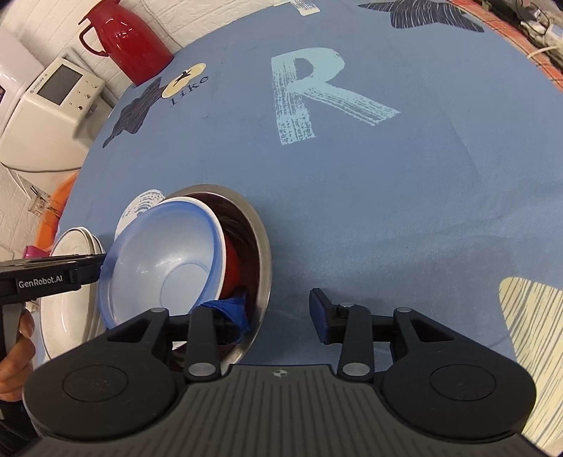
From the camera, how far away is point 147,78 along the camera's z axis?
22.18 inches

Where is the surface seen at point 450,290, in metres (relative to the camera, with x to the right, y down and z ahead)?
(0.108, 0.039, 0.139)

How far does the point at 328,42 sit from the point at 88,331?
0.48m

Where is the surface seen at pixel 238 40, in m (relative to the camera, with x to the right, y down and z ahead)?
(-0.090, -0.394, 0.440)

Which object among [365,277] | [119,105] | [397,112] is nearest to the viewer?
[365,277]

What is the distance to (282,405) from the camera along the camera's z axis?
46 millimetres

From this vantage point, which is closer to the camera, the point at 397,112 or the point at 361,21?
the point at 397,112

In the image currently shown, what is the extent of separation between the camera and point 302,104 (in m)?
0.26

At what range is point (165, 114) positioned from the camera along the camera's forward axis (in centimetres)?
38.8

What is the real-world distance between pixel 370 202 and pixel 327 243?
0.04 meters

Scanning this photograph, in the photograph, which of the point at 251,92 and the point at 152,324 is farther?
the point at 251,92

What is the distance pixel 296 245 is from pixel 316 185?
53 mm

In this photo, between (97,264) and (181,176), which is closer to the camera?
(97,264)

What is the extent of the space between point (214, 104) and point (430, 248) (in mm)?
323

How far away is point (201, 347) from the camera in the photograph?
0.07 metres

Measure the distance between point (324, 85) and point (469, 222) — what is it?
211 mm

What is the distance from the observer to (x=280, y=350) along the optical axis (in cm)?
16.5

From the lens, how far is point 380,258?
0.548ft

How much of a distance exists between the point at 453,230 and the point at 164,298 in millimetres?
208

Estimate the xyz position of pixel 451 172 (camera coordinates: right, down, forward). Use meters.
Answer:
(0.131, -0.044, 0.169)

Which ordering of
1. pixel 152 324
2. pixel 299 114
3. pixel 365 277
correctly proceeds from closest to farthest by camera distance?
pixel 152 324
pixel 365 277
pixel 299 114

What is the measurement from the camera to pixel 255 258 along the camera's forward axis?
0.13 meters

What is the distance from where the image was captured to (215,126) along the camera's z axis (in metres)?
0.30
